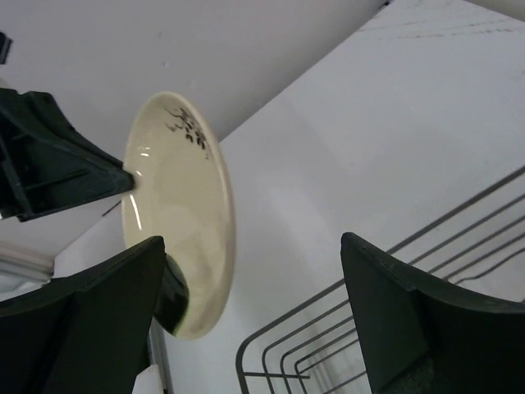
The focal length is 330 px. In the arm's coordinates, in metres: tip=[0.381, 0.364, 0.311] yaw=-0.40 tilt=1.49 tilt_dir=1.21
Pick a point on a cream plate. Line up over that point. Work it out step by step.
Cream plate: at (181, 201)
Spot straight below the gripper: (383, 344)
Gap right in the picture ≈ -0.066 m
Gap up in the picture ≈ 0.054 m
Picture right, in the arm's axes = (cos(yaw), sin(yaw)) = (cos(-0.40), sin(-0.40)) = (0.921, -0.389)
Picture up, in the arm's axes = (-sin(yaw), cos(yaw)) = (0.389, 0.921)
Move = gap right · picture right + gap up · picture up = -0.066 · (0.921, -0.389) + 0.054 · (0.389, 0.921) = (-0.040, 0.075) m
Goal = tip + move = (0.381, 0.364) + (-0.040, 0.075) = (0.341, 0.439) m
Length of the move = √((-0.040)² + 0.075²) = 0.085 m
Lined up already (within 0.02 m)? 0.085 ≥ 0.02, so no
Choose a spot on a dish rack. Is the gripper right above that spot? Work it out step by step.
Dish rack: at (469, 252)
Spot straight below the gripper: (383, 344)
Gap right in the picture ≈ 0.110 m
Gap up in the picture ≈ 0.080 m
Picture right, in the arm's axes = (cos(yaw), sin(yaw)) = (cos(-0.40), sin(-0.40)) = (0.921, -0.389)
Picture up, in the arm's axes = (-sin(yaw), cos(yaw)) = (0.389, 0.921)
Move = gap right · picture right + gap up · picture up = 0.110 · (0.921, -0.389) + 0.080 · (0.389, 0.921) = (0.132, 0.031) m
Goal = tip + move = (0.381, 0.364) + (0.132, 0.031) = (0.513, 0.395) m
Length of the move = √(0.132² + 0.031²) = 0.136 m
Lined up (within 0.02 m)? 0.136 ≥ 0.02, so no
